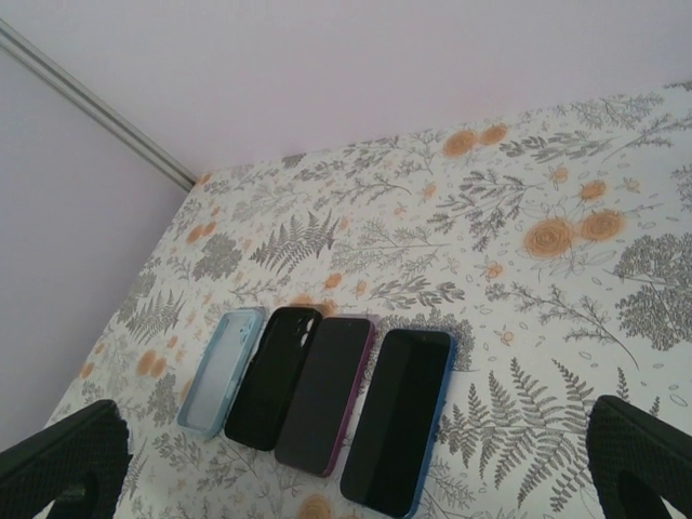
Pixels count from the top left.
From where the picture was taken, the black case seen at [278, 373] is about 488 mm away.
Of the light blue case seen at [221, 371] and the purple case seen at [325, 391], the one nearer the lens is the purple case.
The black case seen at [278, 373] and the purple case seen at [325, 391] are 76 mm apart.
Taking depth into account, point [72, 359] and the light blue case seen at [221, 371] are 448 mm apart.
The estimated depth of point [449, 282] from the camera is 426 mm.
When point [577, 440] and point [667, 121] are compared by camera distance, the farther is point [667, 121].
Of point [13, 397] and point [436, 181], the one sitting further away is point [13, 397].
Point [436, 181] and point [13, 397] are 777 mm apart.
